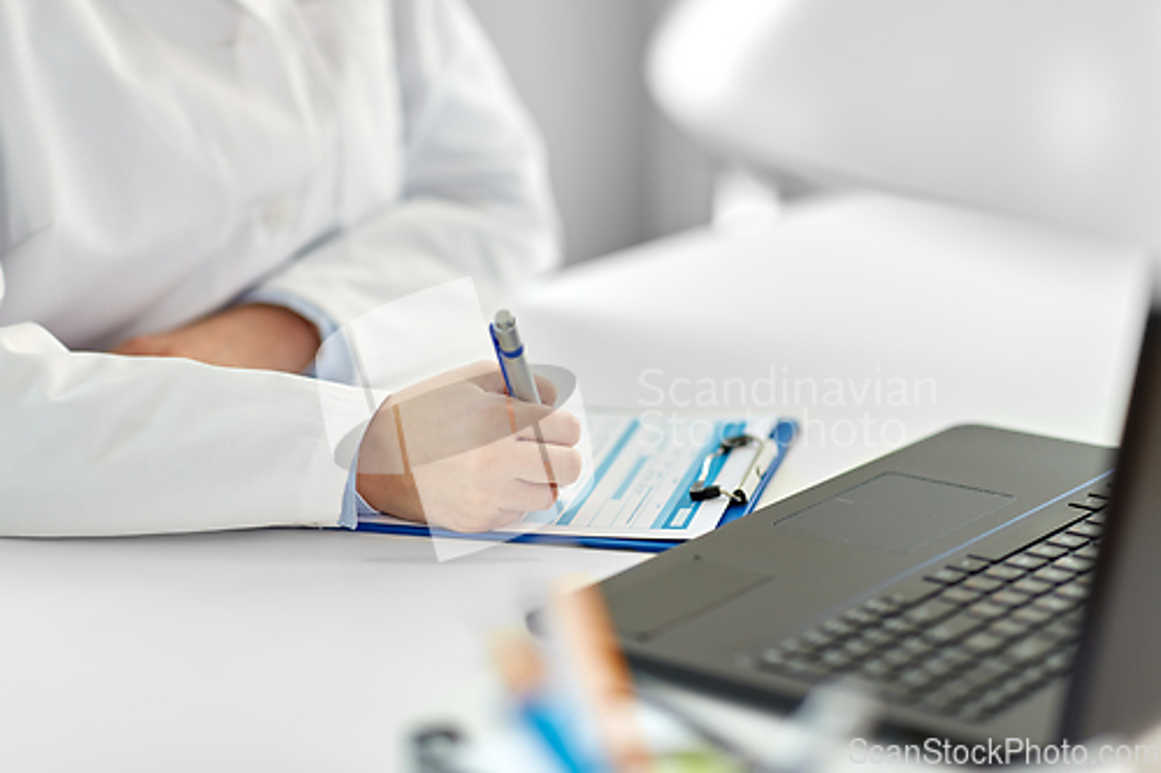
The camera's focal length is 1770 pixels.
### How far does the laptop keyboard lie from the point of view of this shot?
roughly 82 cm

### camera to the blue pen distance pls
roughly 102 cm

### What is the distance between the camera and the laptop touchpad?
roughly 98 cm

